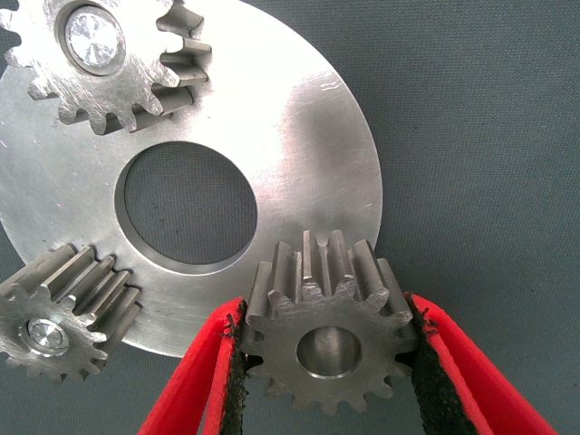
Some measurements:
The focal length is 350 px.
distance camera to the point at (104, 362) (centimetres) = 12
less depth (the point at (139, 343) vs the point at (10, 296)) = point at (10, 296)
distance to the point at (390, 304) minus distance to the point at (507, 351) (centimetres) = -7
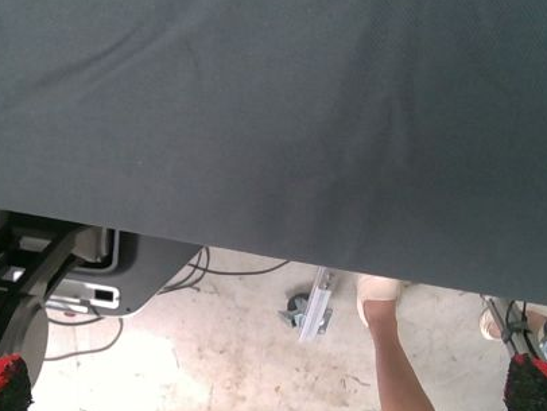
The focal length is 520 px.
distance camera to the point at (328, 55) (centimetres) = 21
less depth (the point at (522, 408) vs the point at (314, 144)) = point at (522, 408)
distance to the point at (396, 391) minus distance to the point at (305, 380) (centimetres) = -53
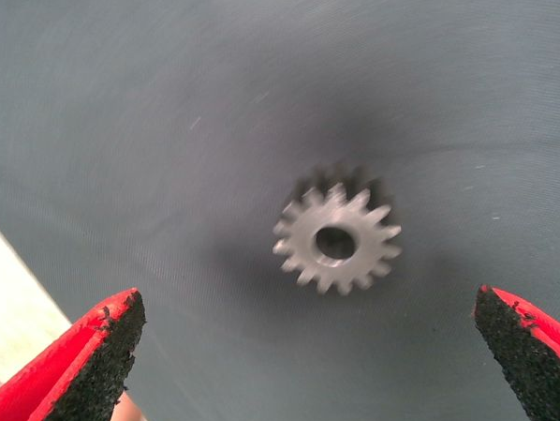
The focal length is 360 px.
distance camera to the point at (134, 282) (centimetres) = 18
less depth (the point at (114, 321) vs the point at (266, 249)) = point at (114, 321)
